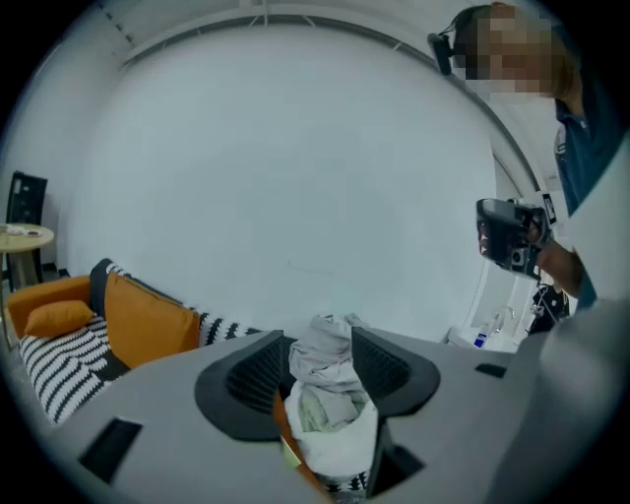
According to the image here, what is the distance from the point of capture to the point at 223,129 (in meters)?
0.476

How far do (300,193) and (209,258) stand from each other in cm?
42.0

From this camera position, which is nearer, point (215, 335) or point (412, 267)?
point (215, 335)

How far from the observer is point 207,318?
0.461 m

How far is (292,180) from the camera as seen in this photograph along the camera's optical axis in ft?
1.663

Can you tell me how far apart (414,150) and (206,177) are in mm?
909

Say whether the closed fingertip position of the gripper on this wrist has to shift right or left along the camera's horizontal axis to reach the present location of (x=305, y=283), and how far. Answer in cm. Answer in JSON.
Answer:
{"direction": "left", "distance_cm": 4.6}

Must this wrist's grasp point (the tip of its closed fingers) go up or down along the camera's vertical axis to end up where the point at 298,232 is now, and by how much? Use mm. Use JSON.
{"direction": "up", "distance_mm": 124}

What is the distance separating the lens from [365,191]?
1.703 feet

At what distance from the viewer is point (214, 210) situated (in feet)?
1.604

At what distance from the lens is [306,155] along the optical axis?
0.506 meters

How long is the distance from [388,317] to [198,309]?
0.772 m

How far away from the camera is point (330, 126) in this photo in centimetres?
50.4

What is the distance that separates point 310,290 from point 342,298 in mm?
120

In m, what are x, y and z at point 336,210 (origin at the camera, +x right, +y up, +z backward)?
(0.071, 0.154, -0.518)

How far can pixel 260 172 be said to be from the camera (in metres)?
0.498

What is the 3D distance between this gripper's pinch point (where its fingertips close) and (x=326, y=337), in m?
0.339

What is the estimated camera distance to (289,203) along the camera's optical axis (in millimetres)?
509

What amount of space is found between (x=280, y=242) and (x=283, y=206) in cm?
13.1

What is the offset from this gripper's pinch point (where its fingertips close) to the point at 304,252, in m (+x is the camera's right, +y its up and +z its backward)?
(-0.049, 0.055, -0.406)

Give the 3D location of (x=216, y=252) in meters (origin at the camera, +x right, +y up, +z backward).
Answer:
(-0.373, 0.002, -0.492)

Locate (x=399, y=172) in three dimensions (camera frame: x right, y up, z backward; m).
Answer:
(0.341, 0.332, -0.523)

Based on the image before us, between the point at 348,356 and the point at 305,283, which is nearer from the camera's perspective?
the point at 348,356

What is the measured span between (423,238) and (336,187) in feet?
1.369

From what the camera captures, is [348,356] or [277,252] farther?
[277,252]
